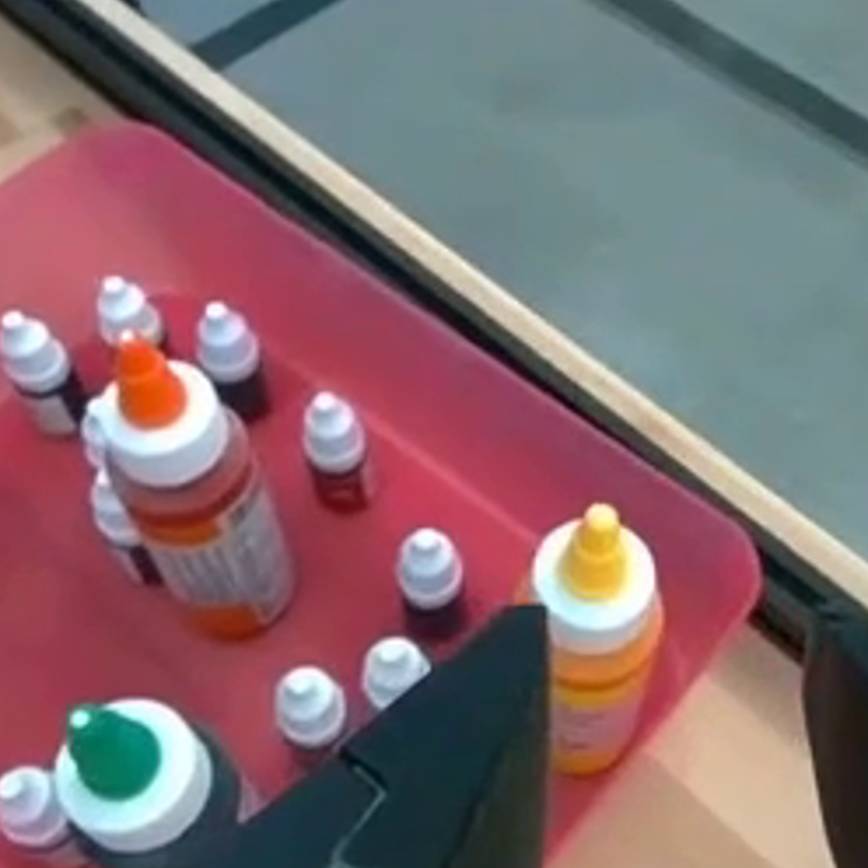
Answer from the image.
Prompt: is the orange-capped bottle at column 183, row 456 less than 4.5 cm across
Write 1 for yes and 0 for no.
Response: 1

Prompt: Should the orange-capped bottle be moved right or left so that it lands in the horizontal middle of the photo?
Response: right

